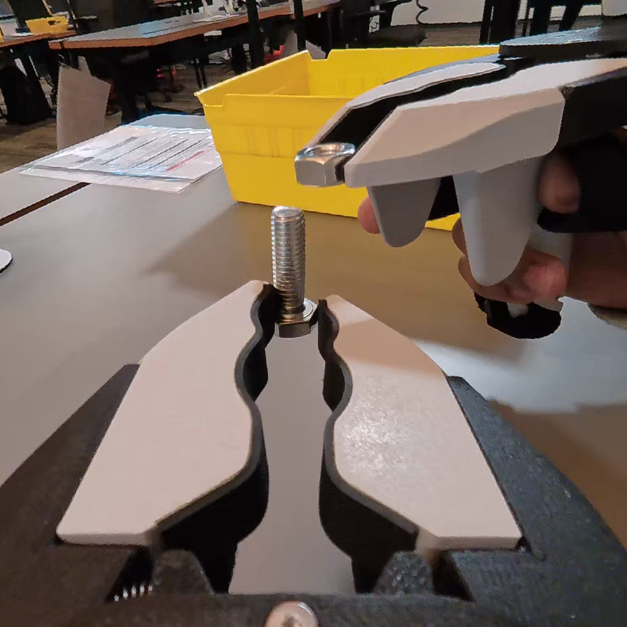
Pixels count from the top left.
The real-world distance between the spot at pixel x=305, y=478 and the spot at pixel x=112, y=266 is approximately 26.9 cm.
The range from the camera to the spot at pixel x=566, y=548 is 6.2 cm.
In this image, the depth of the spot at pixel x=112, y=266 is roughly 37.9 cm.
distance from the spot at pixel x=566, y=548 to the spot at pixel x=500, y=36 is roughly 169.7 cm
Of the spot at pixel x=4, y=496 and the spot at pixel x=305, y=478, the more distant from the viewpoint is the spot at pixel x=305, y=478.
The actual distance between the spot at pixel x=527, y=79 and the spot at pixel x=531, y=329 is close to 12.2 cm.
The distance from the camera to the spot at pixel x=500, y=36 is 141.5 cm.
